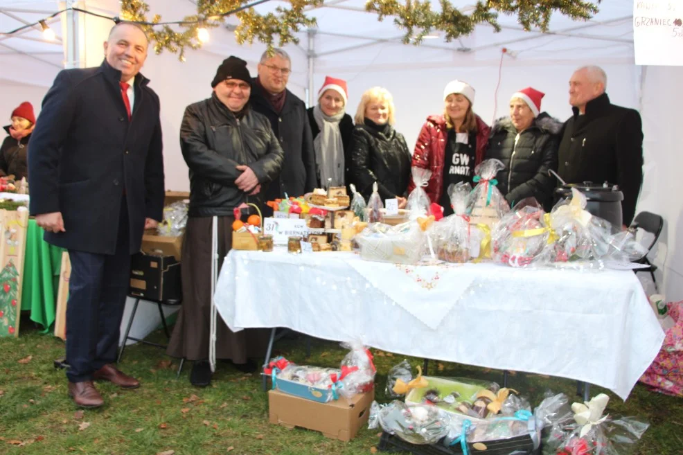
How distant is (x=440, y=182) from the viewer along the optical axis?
150 inches

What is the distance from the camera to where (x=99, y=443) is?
7.98ft

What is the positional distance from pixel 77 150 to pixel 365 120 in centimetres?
195

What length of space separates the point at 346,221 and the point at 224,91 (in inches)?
39.4

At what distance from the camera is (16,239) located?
12.8ft

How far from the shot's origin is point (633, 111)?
130 inches

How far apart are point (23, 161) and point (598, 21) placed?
18.6 feet

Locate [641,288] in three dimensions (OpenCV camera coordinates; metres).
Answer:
(1.16, 0.24, 2.11)

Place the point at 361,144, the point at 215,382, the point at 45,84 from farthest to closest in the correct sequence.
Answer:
1. the point at 45,84
2. the point at 361,144
3. the point at 215,382

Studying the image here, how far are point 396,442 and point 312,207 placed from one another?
47.4 inches

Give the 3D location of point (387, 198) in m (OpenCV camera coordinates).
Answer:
(0.32, -0.20, 3.84)

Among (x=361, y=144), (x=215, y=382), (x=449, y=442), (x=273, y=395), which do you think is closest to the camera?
(x=449, y=442)

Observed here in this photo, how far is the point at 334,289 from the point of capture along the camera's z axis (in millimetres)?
2551

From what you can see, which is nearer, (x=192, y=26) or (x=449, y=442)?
(x=449, y=442)

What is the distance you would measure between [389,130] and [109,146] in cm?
193

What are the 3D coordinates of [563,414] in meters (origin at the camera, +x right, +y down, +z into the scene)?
(0.92, 0.77, 2.25)

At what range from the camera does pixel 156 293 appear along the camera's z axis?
10.5 ft

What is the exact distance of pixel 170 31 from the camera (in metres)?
3.76

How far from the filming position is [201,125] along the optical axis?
9.71 ft

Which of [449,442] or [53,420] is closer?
[449,442]

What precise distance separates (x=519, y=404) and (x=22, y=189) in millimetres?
4132

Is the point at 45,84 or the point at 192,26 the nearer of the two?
the point at 192,26

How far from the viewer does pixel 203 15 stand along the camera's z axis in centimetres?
363
